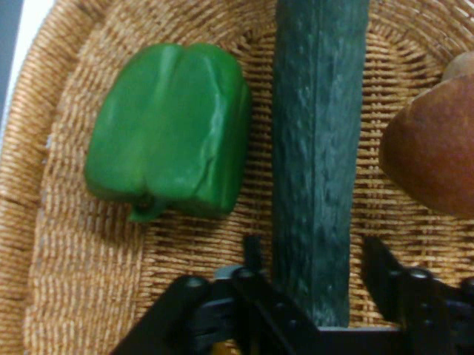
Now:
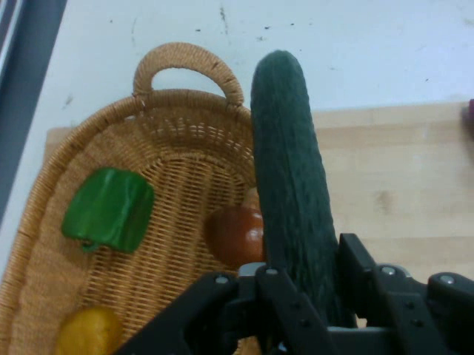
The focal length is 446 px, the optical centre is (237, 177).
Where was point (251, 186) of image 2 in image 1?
[441, 58]
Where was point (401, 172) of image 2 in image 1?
out of view
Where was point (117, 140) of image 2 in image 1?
[162, 2]
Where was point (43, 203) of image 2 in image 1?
[40, 134]
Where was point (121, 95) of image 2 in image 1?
out of view
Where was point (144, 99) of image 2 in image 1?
out of view
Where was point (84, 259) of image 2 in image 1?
[135, 236]
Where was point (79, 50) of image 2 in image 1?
out of view
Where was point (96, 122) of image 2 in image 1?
out of view
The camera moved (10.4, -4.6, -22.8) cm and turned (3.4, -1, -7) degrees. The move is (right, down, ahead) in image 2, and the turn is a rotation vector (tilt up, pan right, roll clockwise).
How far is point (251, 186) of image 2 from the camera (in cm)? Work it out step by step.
Match in image 1: (441, 58)
Lens distortion: small
With the camera's turn undone = (441, 58) rotated by (-3.4, 1, 7) degrees = (459, 111)
Parallax in x = 459 - 251 = 208 px
Pixels from centre = 459 - 237 = 222 px
Depth = (focal length * move right - pixels from centre * move ahead) / parallax = (446 * 10.4 - 222 * (-22.8)) / 208 = (4638.4 - (-5061.6)) / 208 = 9700 / 208 = 46.6 cm
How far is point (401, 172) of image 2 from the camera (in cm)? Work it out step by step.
Match in image 1: out of view, so can't triangulate
Estimated depth ≈ 45.3 cm
